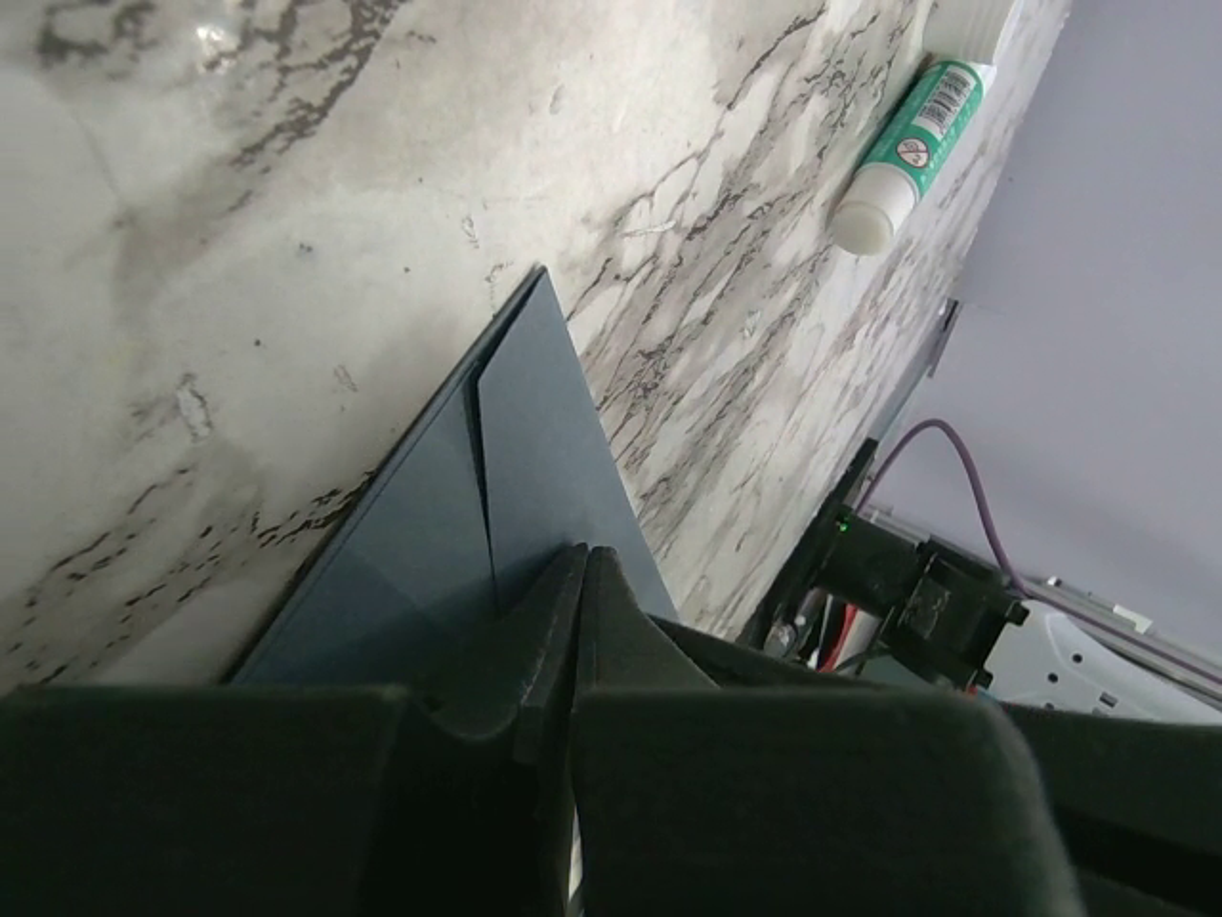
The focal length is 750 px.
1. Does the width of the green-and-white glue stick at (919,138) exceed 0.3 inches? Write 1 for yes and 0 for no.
1
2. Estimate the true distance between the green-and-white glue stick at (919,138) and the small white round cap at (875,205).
About 1.1 inches
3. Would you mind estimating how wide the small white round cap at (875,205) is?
About 0.6 inches
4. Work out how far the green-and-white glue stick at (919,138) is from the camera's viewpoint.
About 8.1 inches
